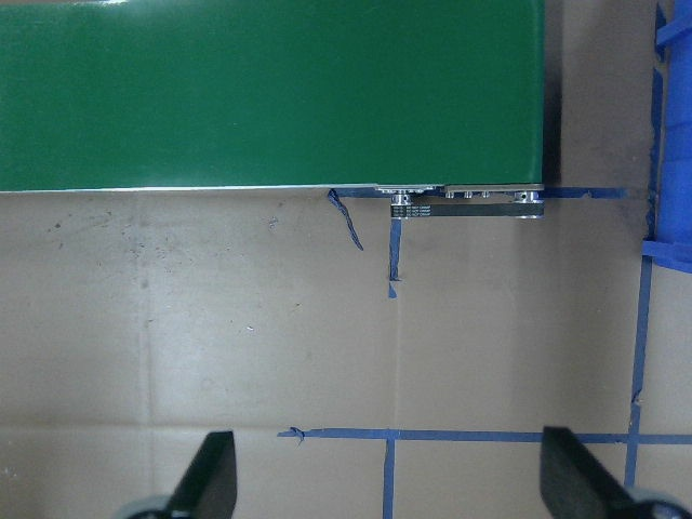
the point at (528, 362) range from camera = 19.3 in.
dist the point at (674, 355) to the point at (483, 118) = 12.0 in.
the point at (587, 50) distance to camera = 18.0 in.
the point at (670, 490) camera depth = 19.6 in.
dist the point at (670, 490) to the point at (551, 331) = 8.1 in.
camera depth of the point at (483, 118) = 15.7 in.
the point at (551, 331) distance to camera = 19.1 in.
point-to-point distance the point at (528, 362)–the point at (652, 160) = 8.7 in.
